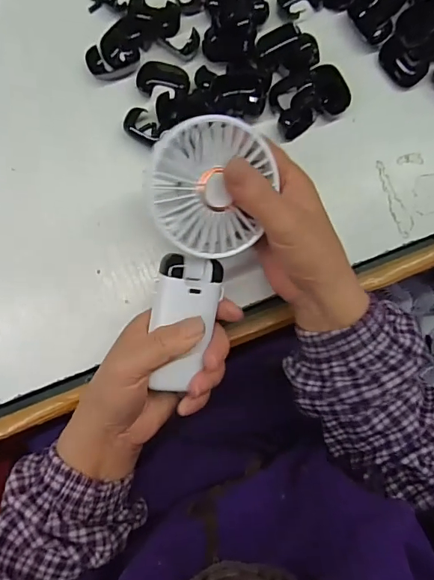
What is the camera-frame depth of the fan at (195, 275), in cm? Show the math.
Opposite edges: (186, 120), (186, 391)
Real size across the line of sight ≈ 17.7 cm
Apparent size = 391 − 120 = 271 px
Focal length ≈ 450 px
Distance = focal length × real size ÷ apparent size = 450 × 17.7 ÷ 271 = 29.4 cm
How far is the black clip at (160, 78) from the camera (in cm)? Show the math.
Opposite edges: (136, 79), (188, 75)
Real size across the line of sight ≈ 4.3 cm
Apparent size = √((188 − 136)² + (79 − 75)²) = 52 px
Distance = focal length × real size ÷ apparent size = 450 × 4.3 ÷ 52 = 37.2 cm
